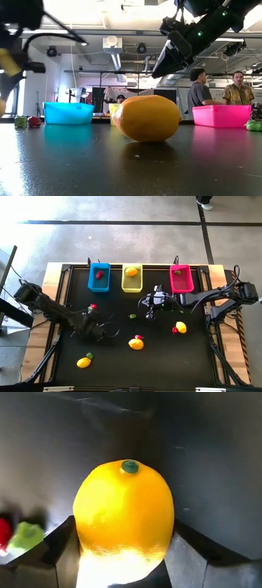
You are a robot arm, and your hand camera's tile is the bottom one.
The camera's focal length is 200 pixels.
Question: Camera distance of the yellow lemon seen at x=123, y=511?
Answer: approx. 7.7 cm

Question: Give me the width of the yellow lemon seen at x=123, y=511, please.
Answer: approx. 4.3 cm

